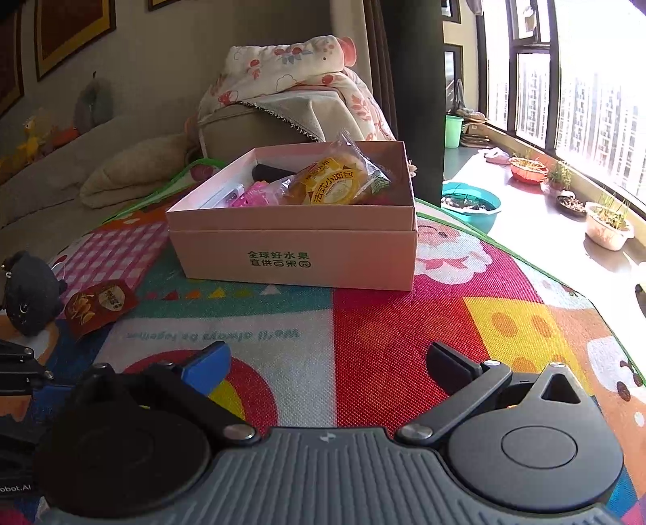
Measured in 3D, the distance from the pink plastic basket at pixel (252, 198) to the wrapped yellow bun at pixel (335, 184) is 7.9 cm.
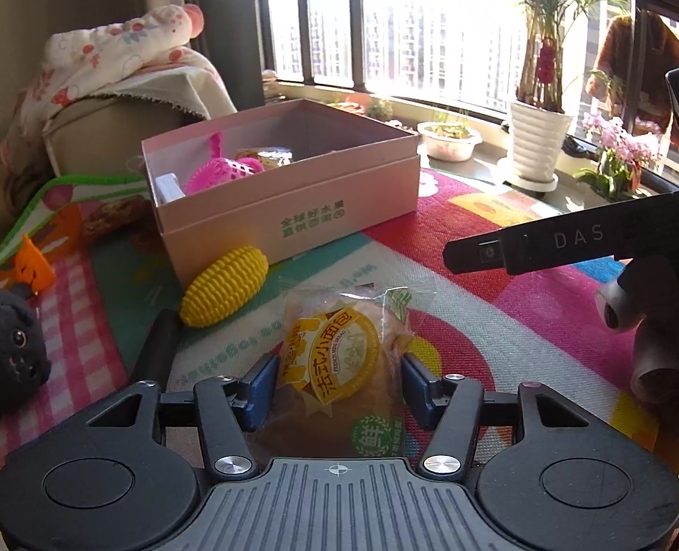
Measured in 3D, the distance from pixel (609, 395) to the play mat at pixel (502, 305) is 8.8 cm.
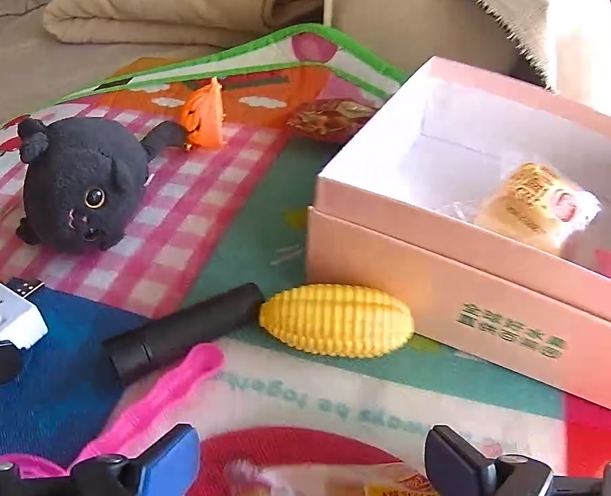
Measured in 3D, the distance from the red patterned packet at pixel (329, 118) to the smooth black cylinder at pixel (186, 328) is 21.1 cm.
